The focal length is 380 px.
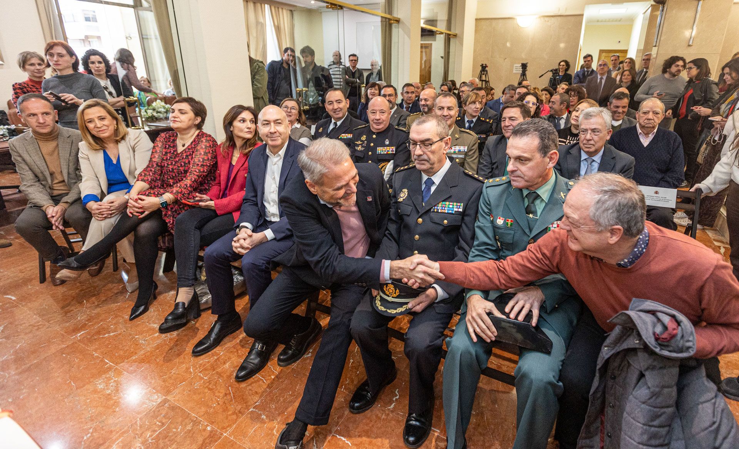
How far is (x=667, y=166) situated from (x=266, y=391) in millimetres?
3567

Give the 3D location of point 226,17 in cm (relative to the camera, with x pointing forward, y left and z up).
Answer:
(397, 148, 214)

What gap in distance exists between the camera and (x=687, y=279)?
1.25m

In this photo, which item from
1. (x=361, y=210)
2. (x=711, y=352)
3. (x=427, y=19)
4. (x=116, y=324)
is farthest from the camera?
(x=427, y=19)

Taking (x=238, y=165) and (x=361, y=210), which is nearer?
(x=361, y=210)

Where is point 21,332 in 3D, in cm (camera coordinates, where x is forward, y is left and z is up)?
(257, 233, -72)

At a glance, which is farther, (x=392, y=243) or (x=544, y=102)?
(x=544, y=102)

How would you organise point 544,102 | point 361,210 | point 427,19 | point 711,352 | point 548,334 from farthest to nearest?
point 427,19 > point 544,102 > point 361,210 > point 548,334 > point 711,352

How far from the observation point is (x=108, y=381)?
2.15m

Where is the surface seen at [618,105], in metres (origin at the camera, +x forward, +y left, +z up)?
(3.96, -2.57, 1.23)

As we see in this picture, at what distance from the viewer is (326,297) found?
2947mm

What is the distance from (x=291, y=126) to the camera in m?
3.99

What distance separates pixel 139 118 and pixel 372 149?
2.81 m

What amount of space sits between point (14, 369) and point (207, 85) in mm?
2918

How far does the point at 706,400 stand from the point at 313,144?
167 centimetres

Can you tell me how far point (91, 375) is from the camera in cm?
220

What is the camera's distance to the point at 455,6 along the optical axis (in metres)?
11.1

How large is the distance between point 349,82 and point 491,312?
245 inches

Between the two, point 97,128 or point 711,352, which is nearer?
point 711,352

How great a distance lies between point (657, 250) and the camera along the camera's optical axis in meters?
1.30

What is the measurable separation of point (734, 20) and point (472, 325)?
9.91 metres

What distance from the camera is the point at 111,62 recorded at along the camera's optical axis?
4.16 meters

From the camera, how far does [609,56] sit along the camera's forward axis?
14.4 m
